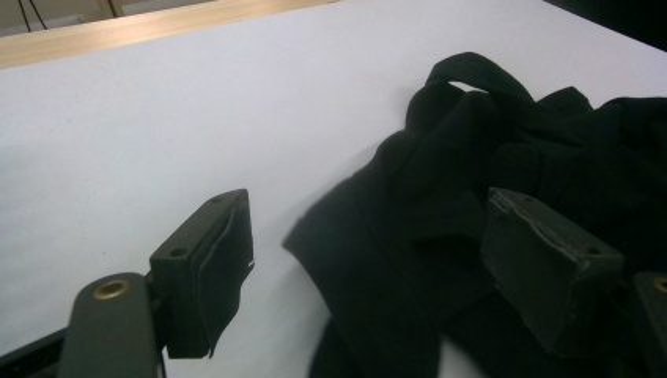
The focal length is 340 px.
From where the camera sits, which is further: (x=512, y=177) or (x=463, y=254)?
(x=512, y=177)

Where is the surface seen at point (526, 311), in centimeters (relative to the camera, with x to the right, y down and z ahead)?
(4.6, 2.9, 8.0)

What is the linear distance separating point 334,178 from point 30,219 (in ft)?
0.533

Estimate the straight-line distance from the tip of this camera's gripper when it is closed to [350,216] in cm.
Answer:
7.7

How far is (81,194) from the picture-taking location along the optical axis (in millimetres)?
186

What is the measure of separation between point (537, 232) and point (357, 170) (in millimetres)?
149

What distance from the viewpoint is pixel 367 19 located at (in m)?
0.370

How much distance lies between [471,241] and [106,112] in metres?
0.247

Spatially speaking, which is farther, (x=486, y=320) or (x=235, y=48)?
(x=235, y=48)

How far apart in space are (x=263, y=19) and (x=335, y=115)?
0.164 metres

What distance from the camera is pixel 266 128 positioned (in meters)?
0.238

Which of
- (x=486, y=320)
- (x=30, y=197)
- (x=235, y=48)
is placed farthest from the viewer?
(x=235, y=48)

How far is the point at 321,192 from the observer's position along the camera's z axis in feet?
0.674

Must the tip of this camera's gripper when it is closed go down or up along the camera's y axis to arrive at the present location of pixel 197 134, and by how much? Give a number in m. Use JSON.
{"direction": "up", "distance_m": 0.042}

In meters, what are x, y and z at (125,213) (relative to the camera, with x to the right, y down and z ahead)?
(-0.111, 0.014, 0.181)

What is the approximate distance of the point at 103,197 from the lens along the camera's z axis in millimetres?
187

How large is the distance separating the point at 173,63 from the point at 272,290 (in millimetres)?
216

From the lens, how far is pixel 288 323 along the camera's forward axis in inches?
6.03

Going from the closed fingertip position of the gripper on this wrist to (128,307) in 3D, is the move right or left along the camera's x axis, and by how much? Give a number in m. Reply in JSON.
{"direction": "left", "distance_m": 0.046}

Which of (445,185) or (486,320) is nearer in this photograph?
(486,320)

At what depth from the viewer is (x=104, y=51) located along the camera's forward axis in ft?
0.917

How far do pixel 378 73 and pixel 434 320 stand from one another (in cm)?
21.8

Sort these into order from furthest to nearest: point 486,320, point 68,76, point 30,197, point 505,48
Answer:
point 505,48
point 68,76
point 30,197
point 486,320

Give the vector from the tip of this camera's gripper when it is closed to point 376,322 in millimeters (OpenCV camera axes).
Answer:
(9, 53, 38)

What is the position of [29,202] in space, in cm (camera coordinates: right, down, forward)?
(-16.2, 0.8, 18.0)

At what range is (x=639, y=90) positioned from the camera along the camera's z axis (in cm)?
32.8

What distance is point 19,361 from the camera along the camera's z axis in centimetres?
5.5
